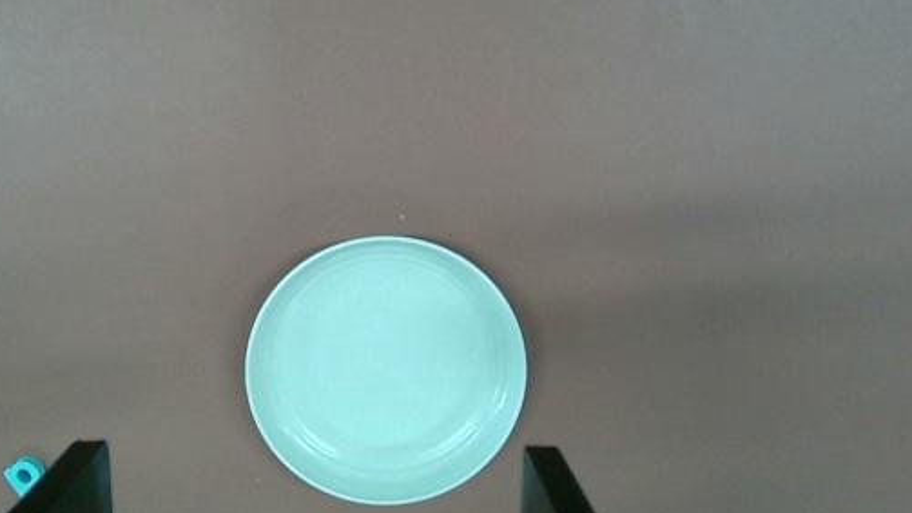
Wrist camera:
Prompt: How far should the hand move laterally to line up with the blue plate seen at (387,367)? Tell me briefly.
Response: Maybe 1.1 inches to the right.

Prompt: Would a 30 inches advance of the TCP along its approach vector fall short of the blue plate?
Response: No.

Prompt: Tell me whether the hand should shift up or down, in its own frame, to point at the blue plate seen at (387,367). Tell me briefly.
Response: It's down.

